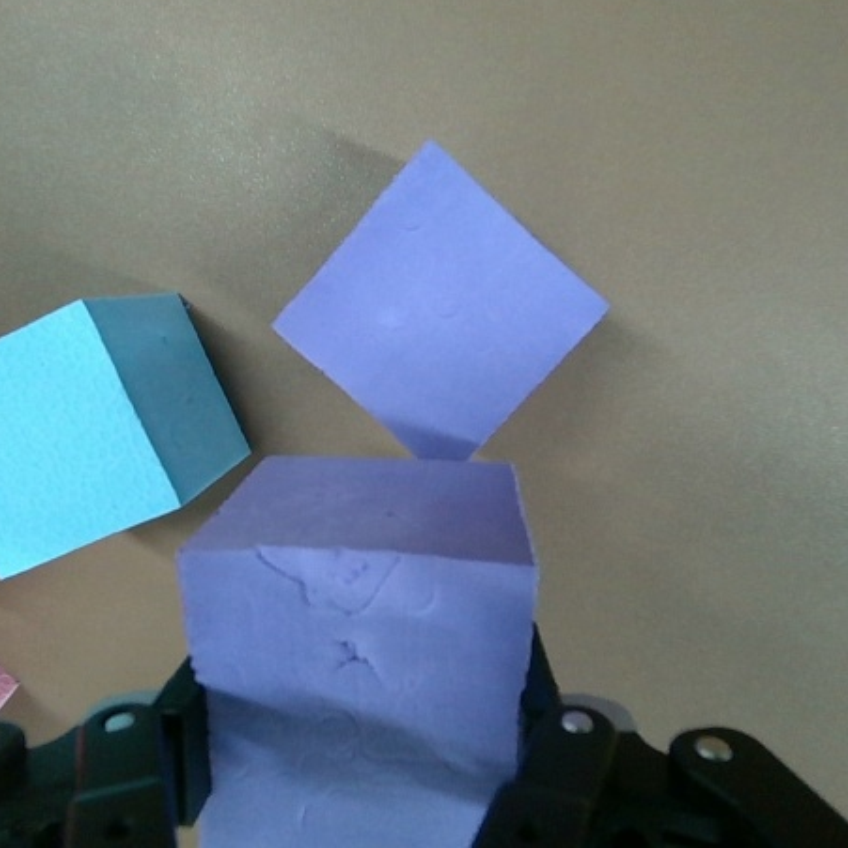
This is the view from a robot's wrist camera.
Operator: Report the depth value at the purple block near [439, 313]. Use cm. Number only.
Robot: 17.9
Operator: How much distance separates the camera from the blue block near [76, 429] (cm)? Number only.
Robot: 19.1
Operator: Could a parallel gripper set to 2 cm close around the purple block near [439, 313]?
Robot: no
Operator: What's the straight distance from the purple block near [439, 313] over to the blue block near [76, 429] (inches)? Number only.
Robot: 3.9
